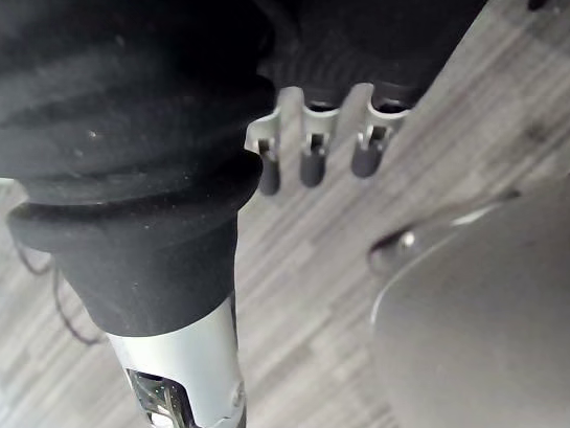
Question: Roughly how far is the point at <399, 67> from the point at <503, 172> in the actual scene? Answer in a sentence.
Answer: The vector from the point at <399, 67> to the point at <503, 172> has a length of 49.3cm.

Question: From where the camera sits, does the point at <29, 120> lie nearer than the point at <58, 324>?
Answer: Yes.

Question: When you look at this picture and think about how far things are from the camera, which would you say is nearer, the point at <503, 172> or the point at <399, 67>? Answer in a sentence.
Answer: Of the point at <503, 172> and the point at <399, 67>, the one in front from the camera's view is the point at <399, 67>.

Question: How far is the point at <33, 356> located from the point at <58, 324>? Tell me briefly.
Answer: Straight-line distance, the point at <33, 356> to the point at <58, 324>: 12.7cm.

Question: Give me the range from the camera to the point at <451, 90>. Answer in a sentence.
Answer: By my estimate, the point at <451, 90> is 53.1cm from the camera.

